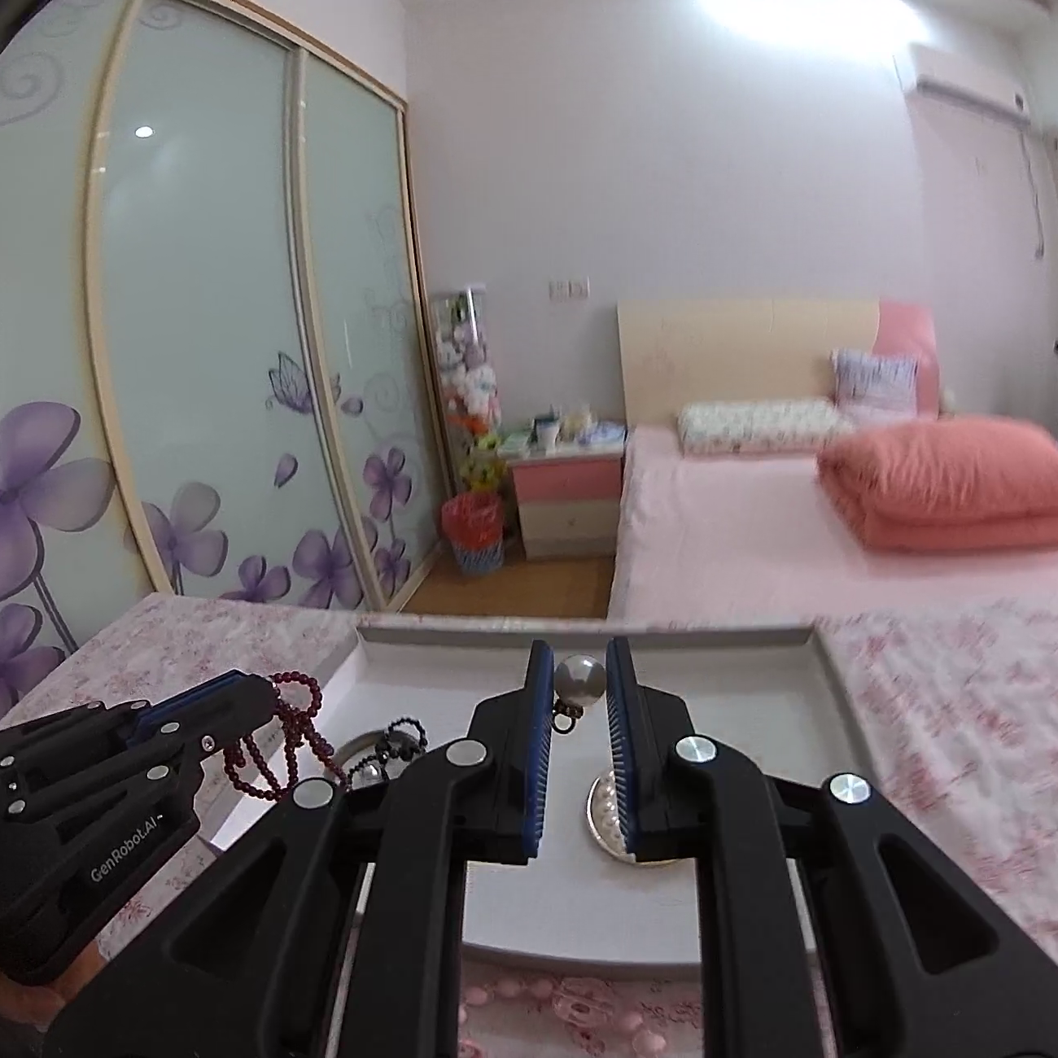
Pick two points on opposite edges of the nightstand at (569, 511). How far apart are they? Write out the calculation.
Actual size ≈ 45.9 cm
Endpoints: (565, 444), (572, 555)
Size in the image = √((572 − 565)² + (555 − 444)²) = 111 px
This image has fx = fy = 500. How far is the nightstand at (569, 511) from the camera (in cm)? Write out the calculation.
Depth = focal length × actual size ÷ size in the image = 500 × 45.9 ÷ 111 = 206.8 cm
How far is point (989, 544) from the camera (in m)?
0.885
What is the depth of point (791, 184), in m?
1.672
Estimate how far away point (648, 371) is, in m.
2.023
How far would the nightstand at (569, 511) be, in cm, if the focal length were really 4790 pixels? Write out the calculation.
Depth = focal length × actual size ÷ size in the image = 4790 × 45.9 ÷ 111 = 1980.7 cm
